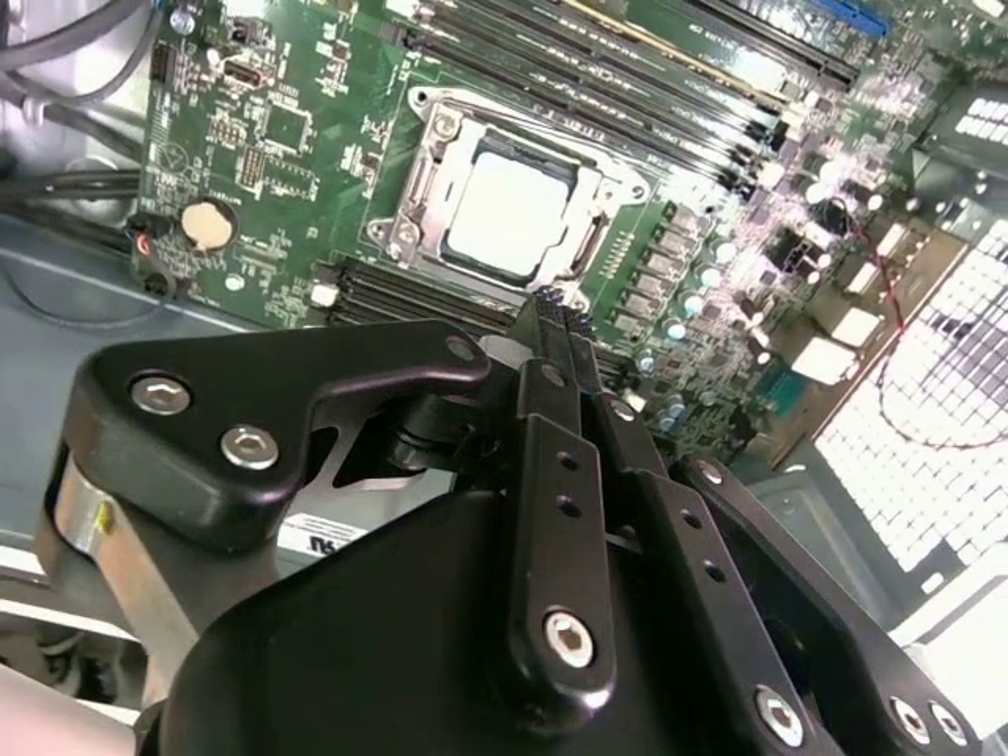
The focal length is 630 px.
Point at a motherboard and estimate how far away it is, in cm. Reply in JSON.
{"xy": [687, 166], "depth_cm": 24.9}
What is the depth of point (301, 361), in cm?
9.0
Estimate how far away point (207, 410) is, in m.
0.074
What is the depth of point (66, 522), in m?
0.077
